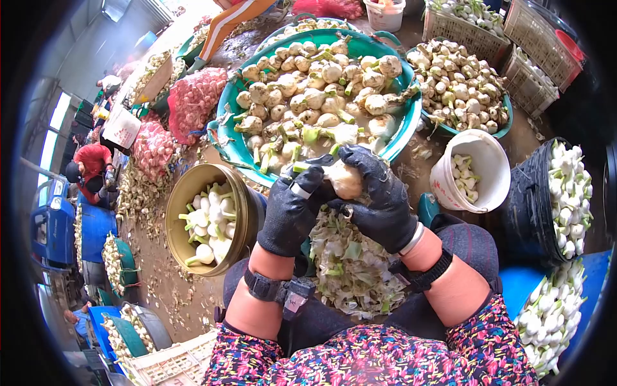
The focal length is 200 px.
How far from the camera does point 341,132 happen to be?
1.456ft

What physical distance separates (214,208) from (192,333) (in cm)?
89.7

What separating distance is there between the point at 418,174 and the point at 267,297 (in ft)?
2.28

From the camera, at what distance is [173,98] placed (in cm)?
81.9

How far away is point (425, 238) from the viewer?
22.4 centimetres

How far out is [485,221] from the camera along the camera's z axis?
568mm

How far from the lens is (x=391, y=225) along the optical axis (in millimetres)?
215

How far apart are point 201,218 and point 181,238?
12.5cm

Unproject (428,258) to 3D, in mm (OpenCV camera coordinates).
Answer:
(136, 83, 210)

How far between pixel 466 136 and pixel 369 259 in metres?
0.49

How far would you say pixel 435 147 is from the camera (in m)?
0.72

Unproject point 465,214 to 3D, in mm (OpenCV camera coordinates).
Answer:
(604, 93, 650)

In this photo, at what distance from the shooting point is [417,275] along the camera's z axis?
22.7 cm

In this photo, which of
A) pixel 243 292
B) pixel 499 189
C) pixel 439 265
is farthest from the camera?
pixel 499 189

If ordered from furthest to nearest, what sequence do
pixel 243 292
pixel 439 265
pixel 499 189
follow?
pixel 499 189, pixel 243 292, pixel 439 265

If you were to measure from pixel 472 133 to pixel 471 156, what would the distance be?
16.5 centimetres

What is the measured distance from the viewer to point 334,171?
25.1 cm

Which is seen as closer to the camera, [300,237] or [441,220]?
[300,237]

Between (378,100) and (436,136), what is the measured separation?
1.604 ft

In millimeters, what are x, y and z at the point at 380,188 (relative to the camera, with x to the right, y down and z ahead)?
(68, -4, 212)

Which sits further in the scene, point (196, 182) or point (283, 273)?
point (196, 182)

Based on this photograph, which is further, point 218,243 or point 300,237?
point 218,243

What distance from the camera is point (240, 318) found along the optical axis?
0.23 metres
